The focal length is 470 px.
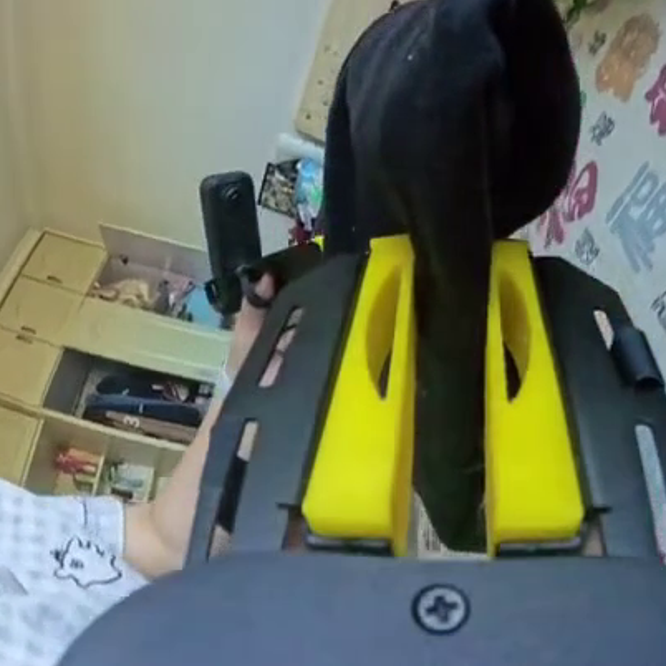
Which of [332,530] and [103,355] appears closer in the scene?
[332,530]

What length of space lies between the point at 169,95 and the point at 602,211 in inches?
71.86

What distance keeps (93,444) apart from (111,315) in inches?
24.52

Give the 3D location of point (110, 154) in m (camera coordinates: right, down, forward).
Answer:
(-1.099, -0.784, 2.043)

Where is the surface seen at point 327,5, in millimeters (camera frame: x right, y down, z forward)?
(-76, -1122, 1386)

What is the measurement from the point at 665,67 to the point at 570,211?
243 mm

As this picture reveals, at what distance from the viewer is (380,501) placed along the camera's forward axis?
0.220ft

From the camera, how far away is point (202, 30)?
1.528m

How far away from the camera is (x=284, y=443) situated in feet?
0.255

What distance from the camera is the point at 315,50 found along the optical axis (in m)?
1.529

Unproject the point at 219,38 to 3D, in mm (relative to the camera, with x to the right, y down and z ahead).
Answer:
(-488, -1073, 1549)

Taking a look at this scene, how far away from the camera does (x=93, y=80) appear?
5.746 ft

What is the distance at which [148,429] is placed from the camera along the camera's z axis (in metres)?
2.062

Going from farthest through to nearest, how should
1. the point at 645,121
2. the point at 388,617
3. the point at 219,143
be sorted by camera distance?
the point at 219,143
the point at 645,121
the point at 388,617

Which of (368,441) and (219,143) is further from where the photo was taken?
(219,143)

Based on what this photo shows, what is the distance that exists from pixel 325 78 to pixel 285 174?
0.439 m

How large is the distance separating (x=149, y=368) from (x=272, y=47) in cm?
150.6

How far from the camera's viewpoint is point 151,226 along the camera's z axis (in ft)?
7.667

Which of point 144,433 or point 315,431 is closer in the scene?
point 315,431

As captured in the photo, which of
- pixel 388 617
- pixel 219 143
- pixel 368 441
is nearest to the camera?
pixel 388 617

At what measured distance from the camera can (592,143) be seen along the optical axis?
55.5 centimetres

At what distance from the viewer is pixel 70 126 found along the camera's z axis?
194.9 centimetres

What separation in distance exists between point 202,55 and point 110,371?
152.8 cm
